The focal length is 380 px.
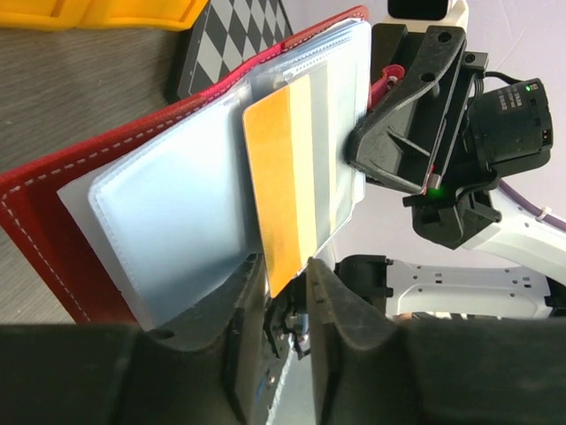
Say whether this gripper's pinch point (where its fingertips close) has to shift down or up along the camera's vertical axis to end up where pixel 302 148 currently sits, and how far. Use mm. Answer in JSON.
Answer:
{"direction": "up", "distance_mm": 42}

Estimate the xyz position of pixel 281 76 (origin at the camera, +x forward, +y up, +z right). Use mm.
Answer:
(123, 44, 0)

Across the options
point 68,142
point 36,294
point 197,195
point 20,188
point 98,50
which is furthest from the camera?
point 98,50

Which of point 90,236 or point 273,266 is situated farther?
point 273,266

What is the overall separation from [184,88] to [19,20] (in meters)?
0.15

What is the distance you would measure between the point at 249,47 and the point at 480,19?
40.1cm

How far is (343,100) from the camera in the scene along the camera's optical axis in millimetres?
158

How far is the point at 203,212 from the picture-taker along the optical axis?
0.362 feet

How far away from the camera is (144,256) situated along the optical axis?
96mm

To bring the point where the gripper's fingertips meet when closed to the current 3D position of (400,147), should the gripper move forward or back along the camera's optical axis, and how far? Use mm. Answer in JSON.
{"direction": "forward", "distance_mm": 71}

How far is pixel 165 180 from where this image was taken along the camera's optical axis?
0.10 metres

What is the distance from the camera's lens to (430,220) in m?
0.34

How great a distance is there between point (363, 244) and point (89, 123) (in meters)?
0.71

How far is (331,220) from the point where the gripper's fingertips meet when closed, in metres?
0.05

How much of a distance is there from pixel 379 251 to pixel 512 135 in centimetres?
60.6

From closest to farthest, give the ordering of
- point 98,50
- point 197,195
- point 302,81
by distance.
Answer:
point 197,195 < point 302,81 < point 98,50

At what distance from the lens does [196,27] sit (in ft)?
1.09

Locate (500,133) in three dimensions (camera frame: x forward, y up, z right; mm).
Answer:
(283, 60, 164)

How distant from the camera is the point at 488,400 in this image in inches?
1.15

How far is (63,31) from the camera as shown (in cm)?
22.8

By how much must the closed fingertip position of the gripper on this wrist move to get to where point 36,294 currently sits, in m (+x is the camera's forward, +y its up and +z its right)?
(0.055, -0.025, -0.131)

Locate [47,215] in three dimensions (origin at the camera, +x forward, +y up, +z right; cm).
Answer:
(8.5, -0.1, -5.2)

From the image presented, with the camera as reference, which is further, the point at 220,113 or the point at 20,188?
the point at 220,113

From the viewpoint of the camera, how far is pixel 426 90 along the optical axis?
8.20 inches

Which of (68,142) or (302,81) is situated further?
(68,142)

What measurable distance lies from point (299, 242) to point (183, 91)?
0.670ft

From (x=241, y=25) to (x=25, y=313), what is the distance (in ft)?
1.17
